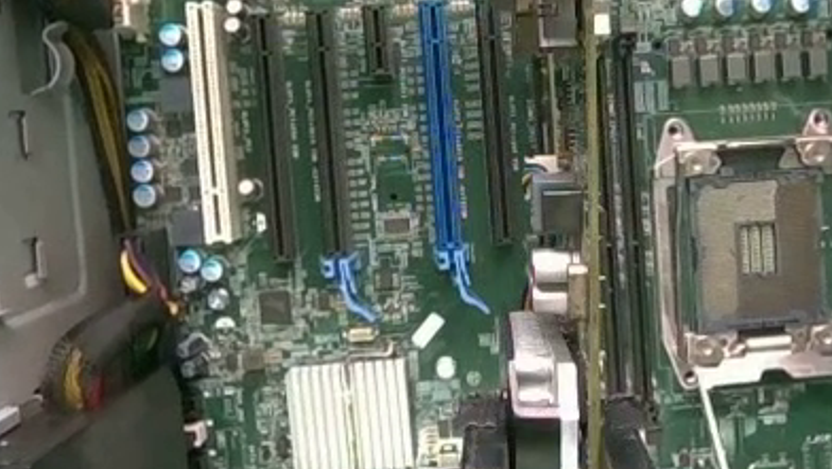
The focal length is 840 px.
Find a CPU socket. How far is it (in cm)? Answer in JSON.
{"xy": [754, 236], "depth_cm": 31.6}
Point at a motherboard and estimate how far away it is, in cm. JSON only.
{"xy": [364, 170], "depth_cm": 31.0}
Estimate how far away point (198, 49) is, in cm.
29.3
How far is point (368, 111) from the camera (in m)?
0.309
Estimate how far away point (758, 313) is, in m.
0.316
